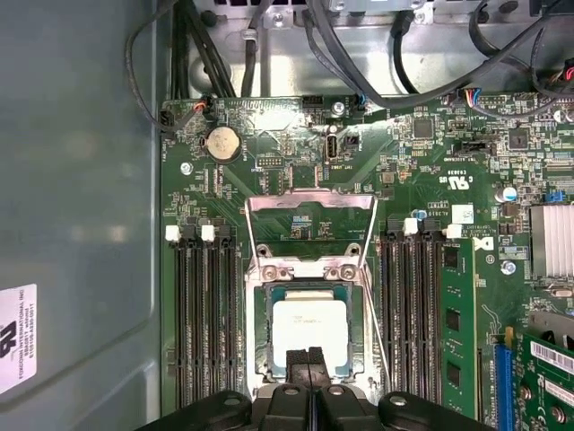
- From the camera's point of view, which is nearer: the surface at (97,24) or the surface at (405,338)?
- The surface at (97,24) is the nearer one.
- What distance separates the point at (311,200) from the camera?
- Maybe 21 centimeters.
- I need the actual distance from the surface at (506,123) to the surface at (405,338), not the on-screen one.
- Roughly 15 centimeters.
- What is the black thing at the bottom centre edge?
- It is the gripper, with its fingers reaching toward the processor socket.
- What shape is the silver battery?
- Round and flat, like a coin.
- Tell me the distance from the viewpoint to the surface at (178,298).
- Approximately 21 centimeters.
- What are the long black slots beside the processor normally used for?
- They hold memory modules (RAM).
